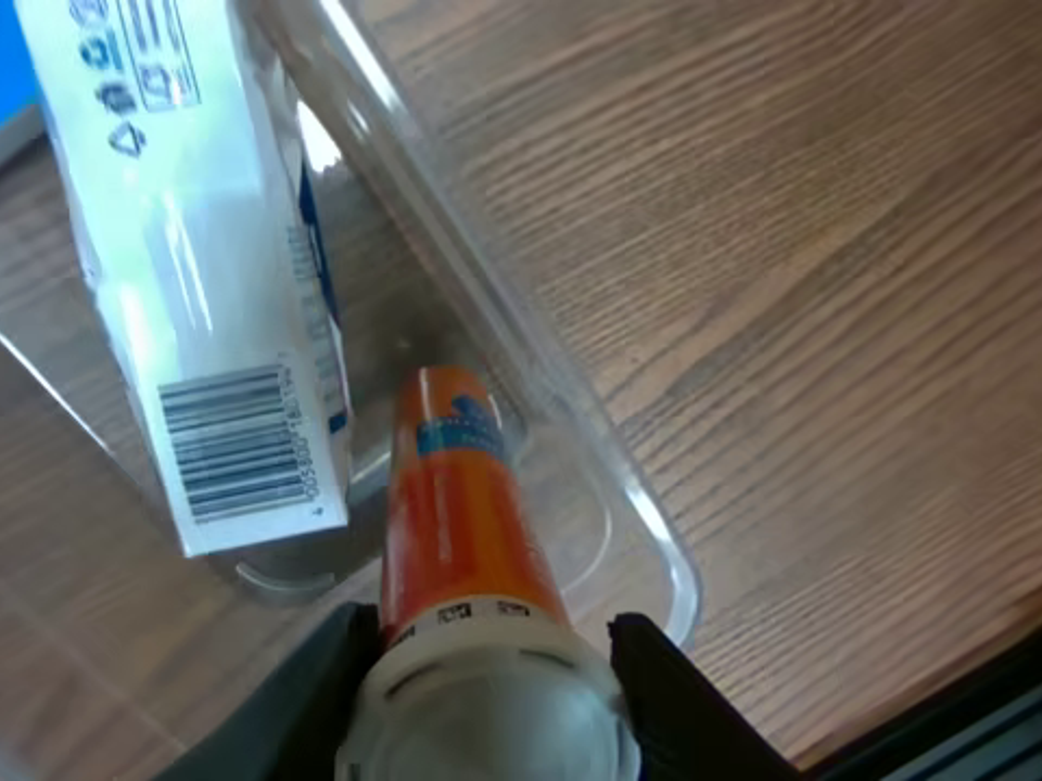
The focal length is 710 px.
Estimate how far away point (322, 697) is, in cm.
7.0
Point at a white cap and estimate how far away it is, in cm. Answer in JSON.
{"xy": [493, 706], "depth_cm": 7.4}
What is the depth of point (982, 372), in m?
0.260
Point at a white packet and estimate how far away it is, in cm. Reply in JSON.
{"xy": [198, 246], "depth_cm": 13.0}
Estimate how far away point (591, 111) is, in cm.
21.3
